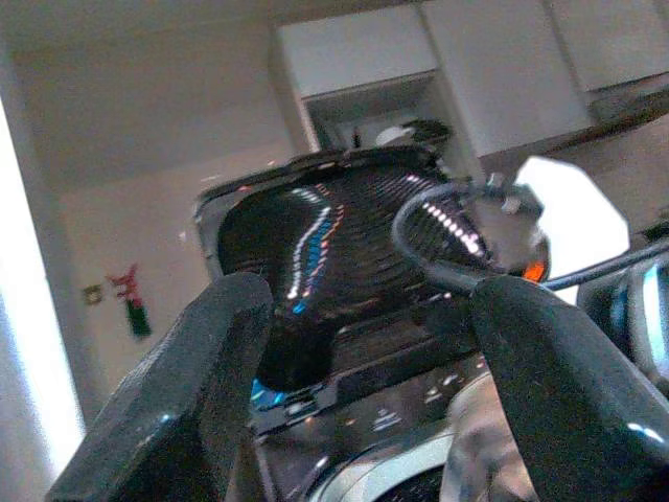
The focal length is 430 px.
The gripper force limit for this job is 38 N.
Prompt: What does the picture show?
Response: A tilted, blurry view past dark gripper fingers of a black appliance with its lid raised, with pale cabinets behind it.

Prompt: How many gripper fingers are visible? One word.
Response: Two

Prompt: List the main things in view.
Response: Gripper fingers, open-lidded appliance, cable, cabinets, wall

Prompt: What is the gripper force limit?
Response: 38 N

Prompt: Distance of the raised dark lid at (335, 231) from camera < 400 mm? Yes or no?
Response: no

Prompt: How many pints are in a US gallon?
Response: 8 pints

